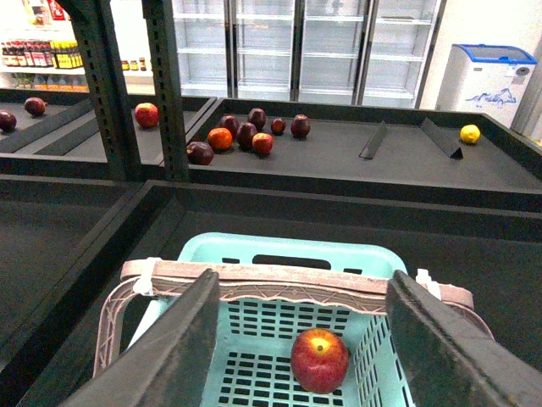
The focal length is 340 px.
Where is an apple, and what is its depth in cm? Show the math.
Pixel: (319, 359)
Endpoints: (291, 354), (347, 367)
Size in pixels = √((347 - 291)² + (367 - 354)²) = 57 px
Actual size ≈ 7.6 cm
Depth = focal length · actual size / size in pixels = 340 · 7.6 / 57 = 45.3 cm
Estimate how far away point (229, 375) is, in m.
0.493
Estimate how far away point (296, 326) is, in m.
0.514
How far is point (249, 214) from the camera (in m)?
0.852
